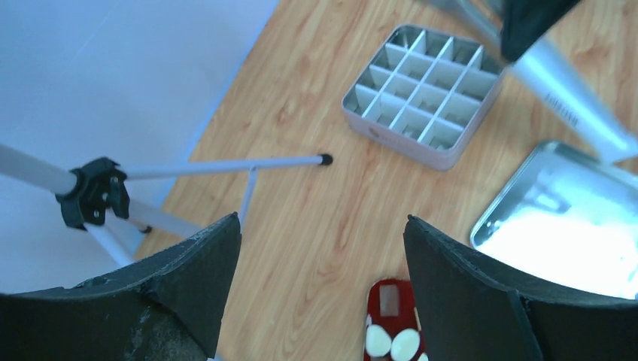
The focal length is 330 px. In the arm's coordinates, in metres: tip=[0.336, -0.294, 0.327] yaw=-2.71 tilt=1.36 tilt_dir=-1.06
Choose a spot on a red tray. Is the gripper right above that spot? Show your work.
Red tray: pixel (395, 323)
Where the gripper would land: (398, 297)
Offset right in the image ≈ -0.006 m
Offset up in the image ≈ -0.029 m
Image right, in the arm's axes = (cos(yaw), sin(yaw)) = (cos(-2.71), sin(-2.71)) = (-0.908, -0.418)
Image up, in the arm's axes = (-sin(yaw), cos(yaw)) = (0.418, -0.908)
Move = offset right * image right + offset up * image up = -0.006 * (-0.908, -0.418) + (-0.029) * (0.418, -0.908) = (-0.007, 0.029) m
New position = tip + move = (0.336, -0.294) + (-0.007, 0.029) = (0.329, -0.265) m
Length of the move = sqrt((-0.007)^2 + 0.029^2) = 0.030 m
Lined up (within 0.02 m)? 0.030 >= 0.02, so no
